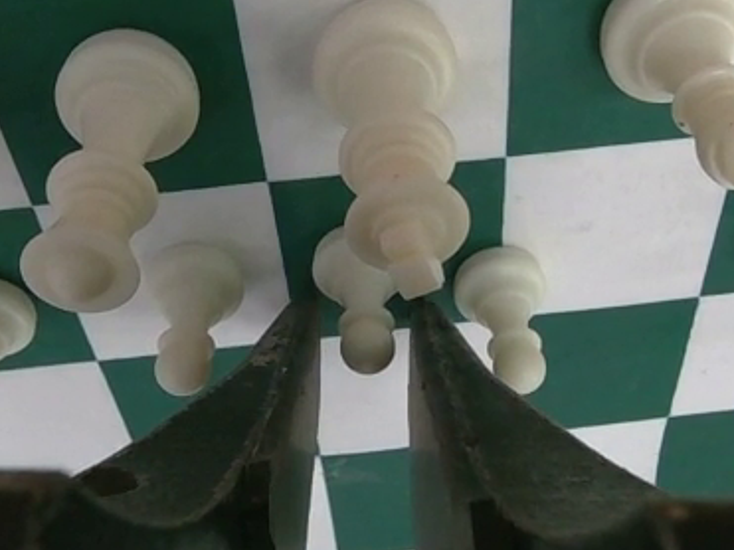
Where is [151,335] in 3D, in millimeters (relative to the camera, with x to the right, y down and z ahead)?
(-39, 11, 155)

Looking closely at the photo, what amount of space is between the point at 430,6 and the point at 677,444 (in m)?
0.122

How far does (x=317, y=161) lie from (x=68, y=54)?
3.9 centimetres

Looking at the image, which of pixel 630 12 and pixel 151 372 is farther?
pixel 151 372

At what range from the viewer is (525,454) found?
0.269 ft

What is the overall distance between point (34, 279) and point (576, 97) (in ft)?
0.258

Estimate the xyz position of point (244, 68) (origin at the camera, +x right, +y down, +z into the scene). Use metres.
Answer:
(-0.017, -0.029, 0.118)

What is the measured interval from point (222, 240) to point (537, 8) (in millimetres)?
61

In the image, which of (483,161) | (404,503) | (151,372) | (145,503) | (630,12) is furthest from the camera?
(404,503)

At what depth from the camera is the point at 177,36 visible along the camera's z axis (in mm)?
114

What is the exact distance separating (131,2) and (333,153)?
36mm

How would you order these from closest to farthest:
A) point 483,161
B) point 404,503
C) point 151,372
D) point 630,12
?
point 630,12
point 483,161
point 151,372
point 404,503

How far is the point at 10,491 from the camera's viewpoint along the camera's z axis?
3.5 centimetres

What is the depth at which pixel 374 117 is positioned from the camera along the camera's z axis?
0.097 meters

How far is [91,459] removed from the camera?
18.0cm

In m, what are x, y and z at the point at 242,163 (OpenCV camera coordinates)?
(-0.019, -0.017, 0.129)

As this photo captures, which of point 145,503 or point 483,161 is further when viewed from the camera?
point 483,161

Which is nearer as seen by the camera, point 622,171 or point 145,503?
point 145,503

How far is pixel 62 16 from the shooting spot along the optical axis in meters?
0.111

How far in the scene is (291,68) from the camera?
0.388 feet

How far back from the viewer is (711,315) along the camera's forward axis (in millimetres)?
161

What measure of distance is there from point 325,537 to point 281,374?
11.3 cm

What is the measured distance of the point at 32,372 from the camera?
159 millimetres
